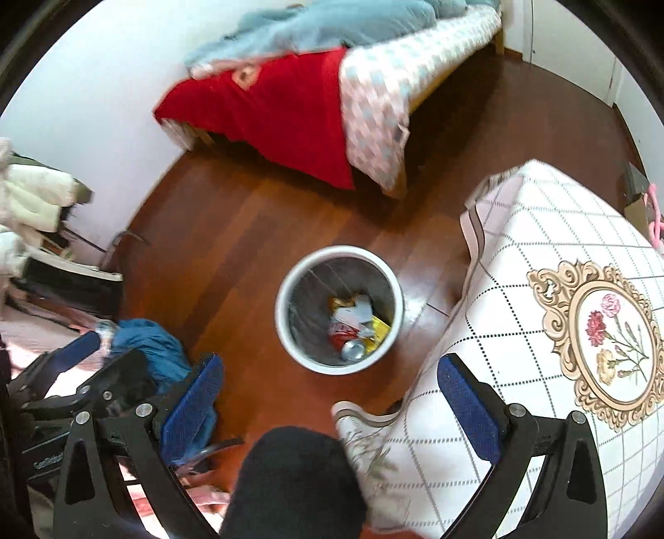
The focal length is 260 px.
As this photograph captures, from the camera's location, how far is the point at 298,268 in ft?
1.732

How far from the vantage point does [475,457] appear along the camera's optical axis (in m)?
0.195

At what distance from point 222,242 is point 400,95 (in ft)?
2.876

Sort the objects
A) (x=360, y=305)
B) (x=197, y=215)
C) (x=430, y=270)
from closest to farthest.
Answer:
1. (x=360, y=305)
2. (x=430, y=270)
3. (x=197, y=215)

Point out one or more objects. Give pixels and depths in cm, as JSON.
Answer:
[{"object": "dark knee", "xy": [295, 489], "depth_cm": 21.6}, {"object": "white checked cloth", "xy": [540, 332], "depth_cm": 21.9}]

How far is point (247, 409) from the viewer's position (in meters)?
0.732

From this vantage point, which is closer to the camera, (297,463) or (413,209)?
(297,463)

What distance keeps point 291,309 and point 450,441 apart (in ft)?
1.316

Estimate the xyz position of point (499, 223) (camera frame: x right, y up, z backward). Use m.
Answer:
(0.286, 0.099, -0.357)

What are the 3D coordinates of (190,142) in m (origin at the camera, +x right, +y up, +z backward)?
(-0.938, 0.932, -1.347)

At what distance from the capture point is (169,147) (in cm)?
130.0

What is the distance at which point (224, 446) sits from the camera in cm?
63.4

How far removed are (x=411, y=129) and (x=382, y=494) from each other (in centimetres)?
121.7

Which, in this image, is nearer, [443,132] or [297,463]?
[297,463]

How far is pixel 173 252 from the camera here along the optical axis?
1.109 m

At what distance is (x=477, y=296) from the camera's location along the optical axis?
277 millimetres

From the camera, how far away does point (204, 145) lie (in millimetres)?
1430

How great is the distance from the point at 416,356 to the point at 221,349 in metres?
0.647
